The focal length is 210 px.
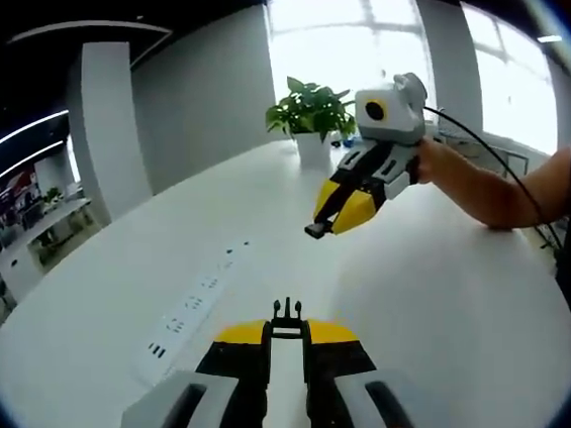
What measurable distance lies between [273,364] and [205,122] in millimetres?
2742

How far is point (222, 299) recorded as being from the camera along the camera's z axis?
251 mm

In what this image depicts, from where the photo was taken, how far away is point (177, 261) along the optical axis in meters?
0.334

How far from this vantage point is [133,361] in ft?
0.508

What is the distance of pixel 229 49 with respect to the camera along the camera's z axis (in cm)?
190.0

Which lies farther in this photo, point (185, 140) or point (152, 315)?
point (185, 140)

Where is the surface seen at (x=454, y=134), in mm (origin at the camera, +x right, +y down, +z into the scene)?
(1735, -832, 1579)

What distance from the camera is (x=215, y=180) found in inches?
31.40

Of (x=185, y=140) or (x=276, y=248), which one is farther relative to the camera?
(x=185, y=140)

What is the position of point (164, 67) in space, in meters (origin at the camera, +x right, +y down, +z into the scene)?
(-1.661, -2.073, 2.097)

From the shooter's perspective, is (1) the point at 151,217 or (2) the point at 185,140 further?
(2) the point at 185,140

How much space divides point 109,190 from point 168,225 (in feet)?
6.170

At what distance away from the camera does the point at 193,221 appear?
47.8cm

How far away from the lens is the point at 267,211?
0.477 meters

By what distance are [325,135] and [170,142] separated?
8.841 ft

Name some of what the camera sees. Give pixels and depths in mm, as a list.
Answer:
- white table (433,301): 197 mm
- potted plant (309,119): 707 mm
- long white power strip (190,306): 242 mm

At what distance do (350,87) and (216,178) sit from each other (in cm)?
186.8

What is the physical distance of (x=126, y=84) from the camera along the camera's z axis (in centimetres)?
150.5
